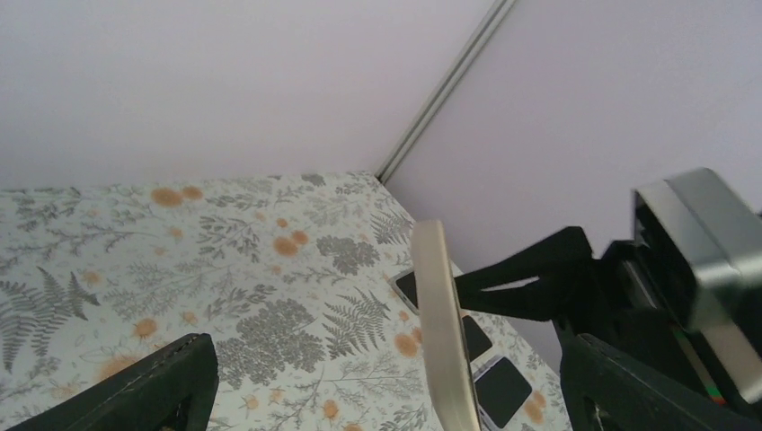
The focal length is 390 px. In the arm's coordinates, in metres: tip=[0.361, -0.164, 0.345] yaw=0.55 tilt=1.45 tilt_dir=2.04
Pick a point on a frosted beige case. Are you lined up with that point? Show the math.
Frosted beige case: pixel (446, 358)
Going straight down, the gripper lands: below the picture
Offset right in the picture ~ 0.024 m
Offset up in the picture ~ 0.012 m
Picture right, in the arm's axes = (cos(yaw), sin(yaw)) = (cos(0.55), sin(0.55)) = (0.853, 0.523)
Picture up, in the arm's axes = (-sin(yaw), cos(yaw)) = (-0.523, 0.853)
Move = offset right * picture right + offset up * picture up = 0.024 * (0.853, 0.523) + 0.012 * (-0.523, 0.853) = (0.014, 0.023) m
Goal = tip + move = (0.361, -0.164) + (0.014, 0.023) = (0.375, -0.141) m
Distance to move = sqrt(0.014**2 + 0.023**2) = 0.027 m
Lined up (within 0.02 m)? 0.027 >= 0.02, so no
